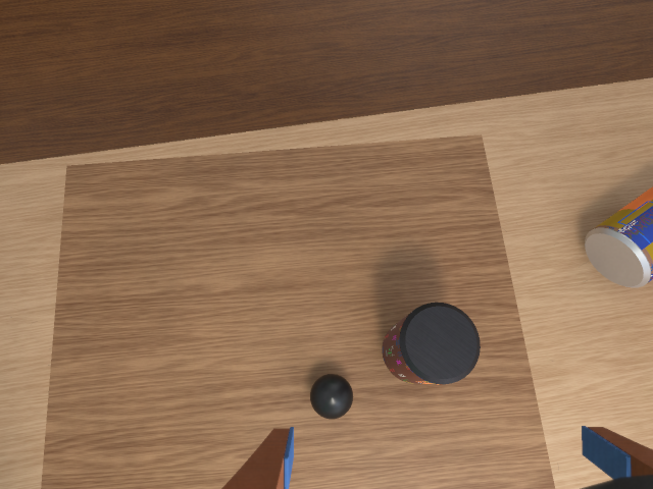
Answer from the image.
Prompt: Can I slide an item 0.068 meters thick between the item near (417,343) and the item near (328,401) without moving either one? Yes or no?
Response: No

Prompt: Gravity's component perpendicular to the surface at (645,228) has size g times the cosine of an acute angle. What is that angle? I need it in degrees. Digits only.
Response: 17

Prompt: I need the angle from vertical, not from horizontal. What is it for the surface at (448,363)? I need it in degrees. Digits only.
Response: 90

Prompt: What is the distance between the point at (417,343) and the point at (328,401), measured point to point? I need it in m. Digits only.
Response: 0.117

